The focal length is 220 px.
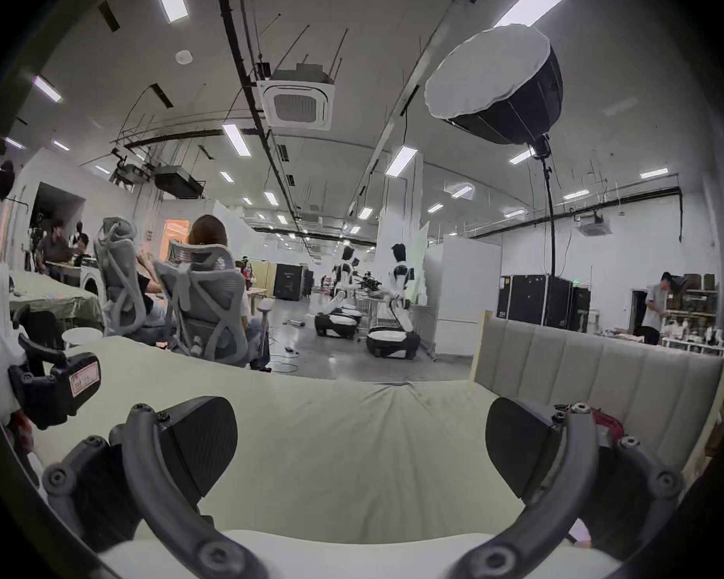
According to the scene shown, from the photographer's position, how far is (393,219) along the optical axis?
5.932 metres

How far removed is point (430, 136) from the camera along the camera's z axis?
4.740 metres

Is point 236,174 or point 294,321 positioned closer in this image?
point 294,321

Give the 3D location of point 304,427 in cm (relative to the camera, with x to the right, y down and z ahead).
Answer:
(-16.4, 39.4, 54.5)

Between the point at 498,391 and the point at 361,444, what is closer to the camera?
the point at 361,444

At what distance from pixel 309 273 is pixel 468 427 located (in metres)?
7.564

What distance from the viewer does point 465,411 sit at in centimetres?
70.1

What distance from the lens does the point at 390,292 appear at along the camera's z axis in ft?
9.169

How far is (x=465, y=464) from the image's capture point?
417mm

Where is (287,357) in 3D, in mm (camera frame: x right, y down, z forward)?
(-835, 760, 2333)

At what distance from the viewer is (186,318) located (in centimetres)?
91.8

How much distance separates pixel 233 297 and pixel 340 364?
173.8 cm

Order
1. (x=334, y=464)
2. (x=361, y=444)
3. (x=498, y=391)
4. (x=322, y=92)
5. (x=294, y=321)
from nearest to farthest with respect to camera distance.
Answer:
(x=334, y=464) < (x=361, y=444) < (x=498, y=391) < (x=322, y=92) < (x=294, y=321)

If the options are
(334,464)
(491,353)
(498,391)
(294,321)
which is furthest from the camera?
(294,321)

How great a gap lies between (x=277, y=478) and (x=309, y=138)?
699.4 cm

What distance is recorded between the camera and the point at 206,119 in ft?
12.228

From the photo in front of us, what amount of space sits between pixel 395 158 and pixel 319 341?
353.6cm

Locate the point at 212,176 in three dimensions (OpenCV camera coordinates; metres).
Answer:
(-5.113, -3.837, 5.871)

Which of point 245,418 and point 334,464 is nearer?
point 334,464

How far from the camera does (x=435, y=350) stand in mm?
2980

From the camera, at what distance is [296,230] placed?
8.006 m

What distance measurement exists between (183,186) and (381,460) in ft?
24.630

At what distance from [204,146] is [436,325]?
8103mm
